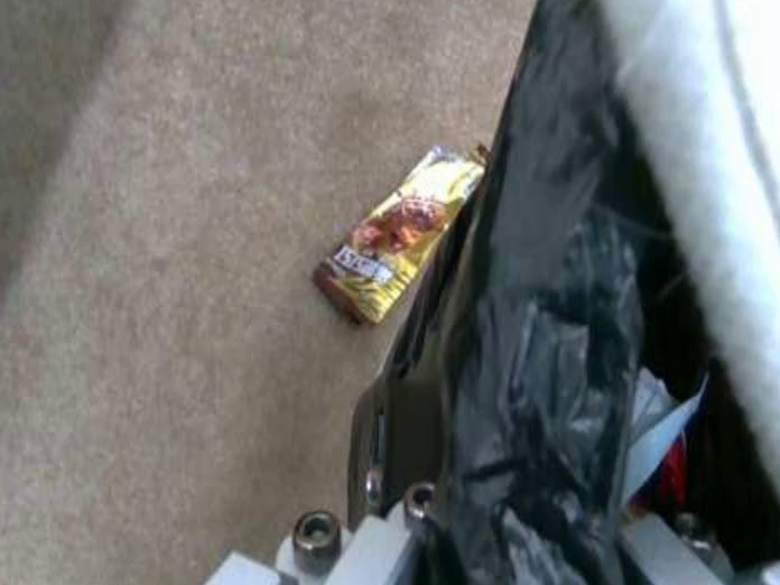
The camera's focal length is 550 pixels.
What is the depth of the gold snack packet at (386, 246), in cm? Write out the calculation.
True size ≈ 17.6 cm
Edges: (338, 306), (462, 155)
Apparent size = √((462 − 338)² + (306 − 155)²) = 195 px
Depth = focal length × true size ÷ apparent size = 550 × 17.6 ÷ 195 = 49.6 cm
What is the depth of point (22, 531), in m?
0.397
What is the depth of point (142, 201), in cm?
48.1
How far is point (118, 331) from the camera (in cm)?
44.8
